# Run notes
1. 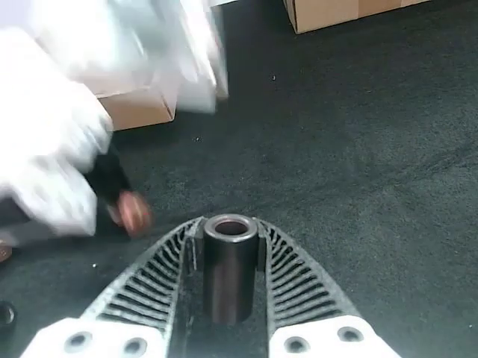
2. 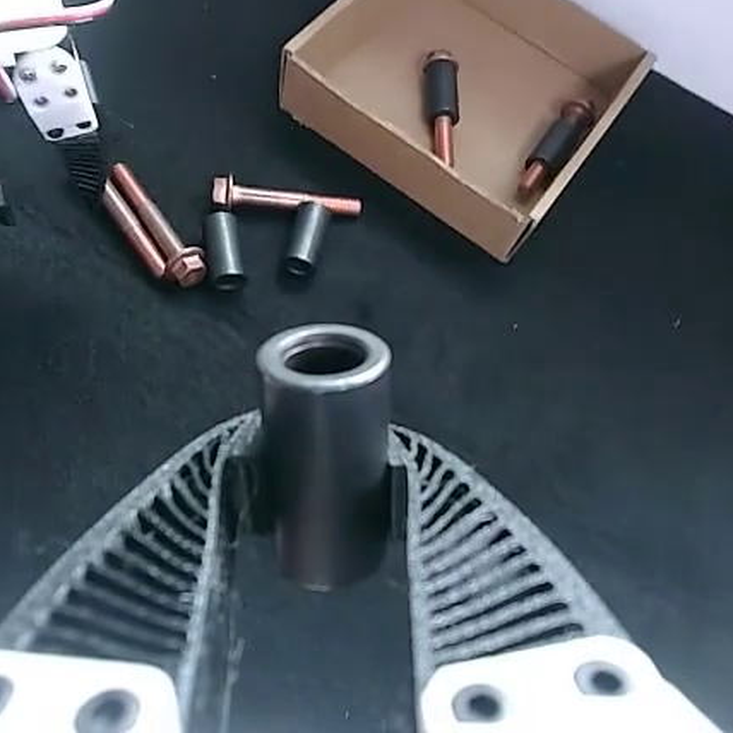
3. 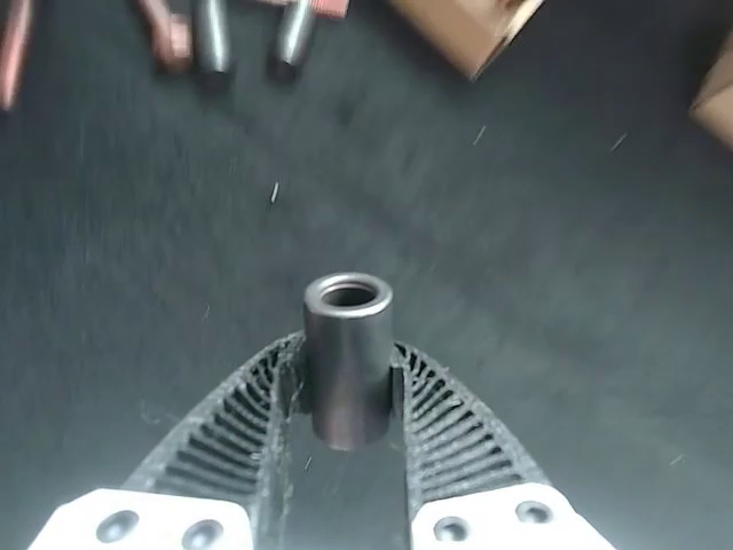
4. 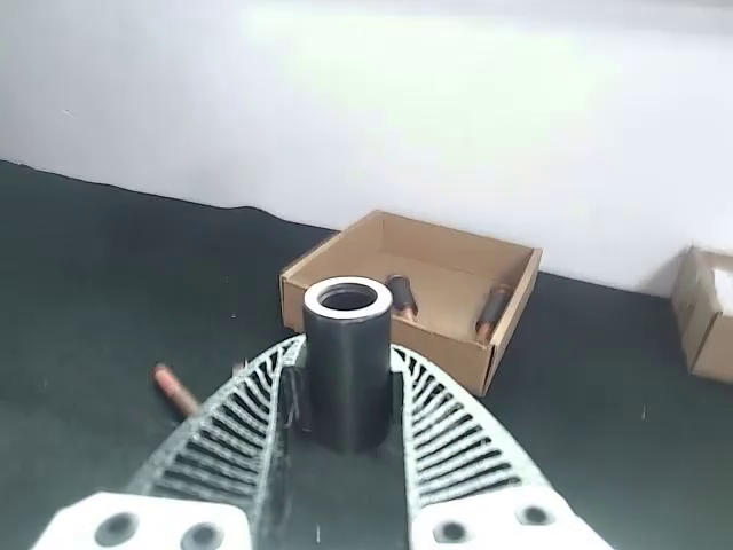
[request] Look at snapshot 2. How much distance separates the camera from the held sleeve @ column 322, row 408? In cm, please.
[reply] 11.2 cm
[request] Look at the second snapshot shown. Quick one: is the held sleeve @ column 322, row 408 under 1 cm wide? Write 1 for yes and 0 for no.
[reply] 0
